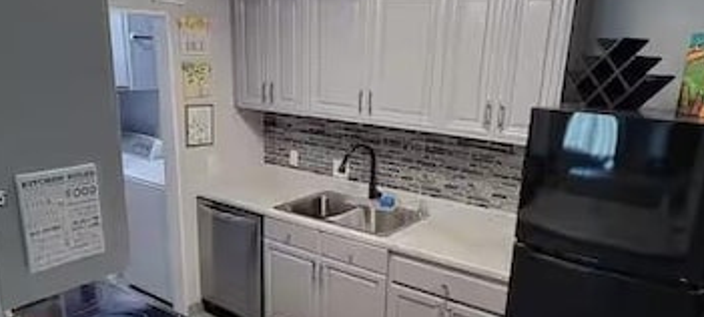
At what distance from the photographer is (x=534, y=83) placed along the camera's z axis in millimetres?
2378

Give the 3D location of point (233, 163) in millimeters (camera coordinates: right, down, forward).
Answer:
(-801, 46, 3593)

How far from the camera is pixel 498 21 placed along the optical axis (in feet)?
8.04

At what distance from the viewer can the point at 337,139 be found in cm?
343

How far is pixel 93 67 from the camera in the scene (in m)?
1.03

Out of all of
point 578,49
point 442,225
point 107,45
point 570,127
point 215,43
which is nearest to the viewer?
point 107,45

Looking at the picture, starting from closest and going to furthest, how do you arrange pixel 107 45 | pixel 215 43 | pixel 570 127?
pixel 107 45, pixel 570 127, pixel 215 43

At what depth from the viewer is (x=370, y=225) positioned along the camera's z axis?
3.14 m

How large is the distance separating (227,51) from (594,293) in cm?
260

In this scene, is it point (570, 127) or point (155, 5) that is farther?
point (155, 5)

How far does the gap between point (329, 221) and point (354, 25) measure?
109 centimetres

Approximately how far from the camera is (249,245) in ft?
10.2

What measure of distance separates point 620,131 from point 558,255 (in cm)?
51

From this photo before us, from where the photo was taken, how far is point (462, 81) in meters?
2.60

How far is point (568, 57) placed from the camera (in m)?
2.28

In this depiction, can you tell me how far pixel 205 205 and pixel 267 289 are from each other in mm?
682

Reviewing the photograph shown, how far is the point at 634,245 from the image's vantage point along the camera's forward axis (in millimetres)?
1737

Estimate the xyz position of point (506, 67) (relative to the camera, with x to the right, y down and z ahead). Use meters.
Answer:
(0.73, -0.42, 2.45)

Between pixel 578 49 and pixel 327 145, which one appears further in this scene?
pixel 327 145

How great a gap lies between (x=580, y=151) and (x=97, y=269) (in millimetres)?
1549

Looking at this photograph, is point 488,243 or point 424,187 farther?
point 424,187

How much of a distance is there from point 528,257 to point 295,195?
66.5 inches

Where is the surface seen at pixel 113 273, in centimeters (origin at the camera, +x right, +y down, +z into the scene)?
(-52, 26, 114)
